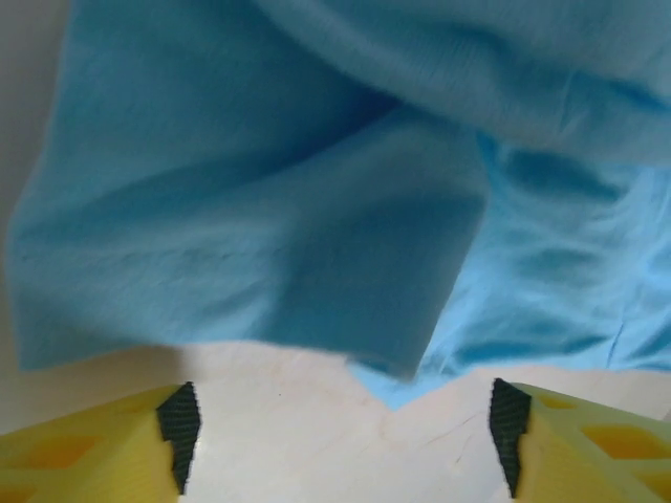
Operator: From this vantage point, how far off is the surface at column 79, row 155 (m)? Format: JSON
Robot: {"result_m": 0.064}
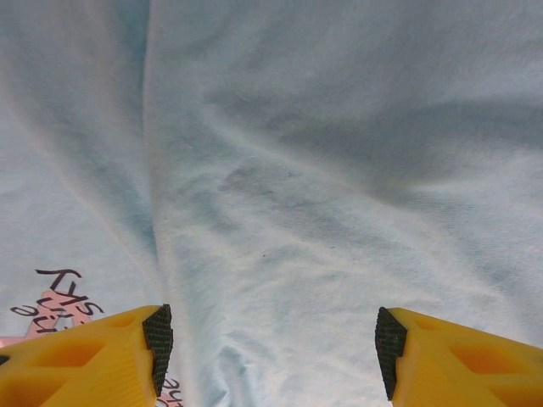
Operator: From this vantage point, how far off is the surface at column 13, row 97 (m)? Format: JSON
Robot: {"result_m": 0.110}
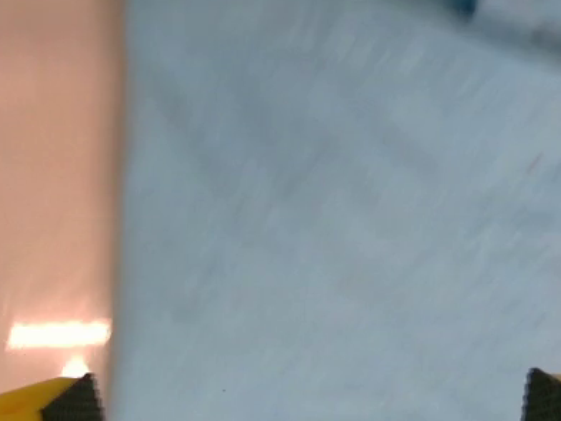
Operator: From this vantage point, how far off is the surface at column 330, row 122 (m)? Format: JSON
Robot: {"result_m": 0.201}
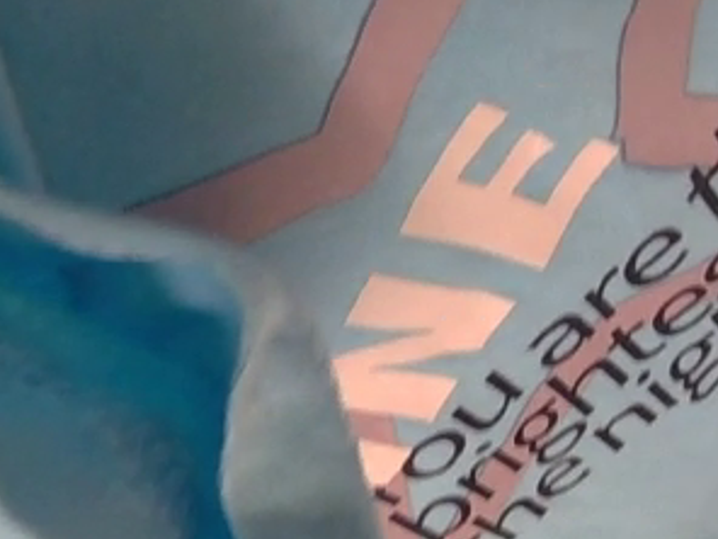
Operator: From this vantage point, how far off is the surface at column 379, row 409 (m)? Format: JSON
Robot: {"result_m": 0.169}
